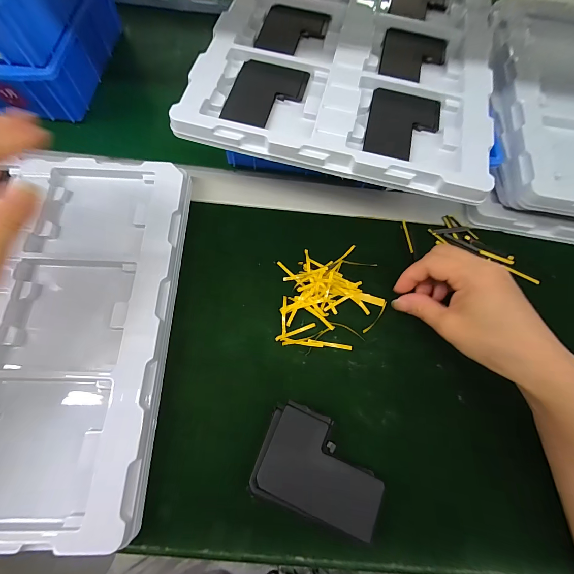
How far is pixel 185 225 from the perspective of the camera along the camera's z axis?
1.014 feet

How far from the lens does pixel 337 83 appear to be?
11.26 inches

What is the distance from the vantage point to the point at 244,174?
343 millimetres

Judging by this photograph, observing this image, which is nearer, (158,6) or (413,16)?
(413,16)

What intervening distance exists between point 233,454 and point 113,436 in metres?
0.088

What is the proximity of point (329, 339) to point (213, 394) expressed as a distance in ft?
0.367

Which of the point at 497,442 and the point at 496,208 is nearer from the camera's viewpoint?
the point at 497,442

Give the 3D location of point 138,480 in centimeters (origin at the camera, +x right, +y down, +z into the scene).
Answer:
(-10.6, 13.8, 21.7)

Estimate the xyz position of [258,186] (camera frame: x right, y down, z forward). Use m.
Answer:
(-0.032, -0.113, 0.342)

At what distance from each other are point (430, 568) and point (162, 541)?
0.636 feet

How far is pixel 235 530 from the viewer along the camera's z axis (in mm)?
219

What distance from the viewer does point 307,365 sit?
26.8cm

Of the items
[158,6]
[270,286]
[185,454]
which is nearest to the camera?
[185,454]

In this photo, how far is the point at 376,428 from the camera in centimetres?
25.0

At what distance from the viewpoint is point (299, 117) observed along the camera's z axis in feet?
0.892

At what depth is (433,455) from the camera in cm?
25.0

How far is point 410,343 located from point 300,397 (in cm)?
11.2

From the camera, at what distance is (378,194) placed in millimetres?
338

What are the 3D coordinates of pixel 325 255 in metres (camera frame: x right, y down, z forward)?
(0.039, -0.032, 0.307)

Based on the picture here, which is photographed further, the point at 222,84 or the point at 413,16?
the point at 413,16

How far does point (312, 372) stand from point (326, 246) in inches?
4.99

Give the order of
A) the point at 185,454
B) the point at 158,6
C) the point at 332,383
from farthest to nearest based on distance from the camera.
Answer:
the point at 158,6, the point at 332,383, the point at 185,454

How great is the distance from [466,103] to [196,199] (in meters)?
0.281
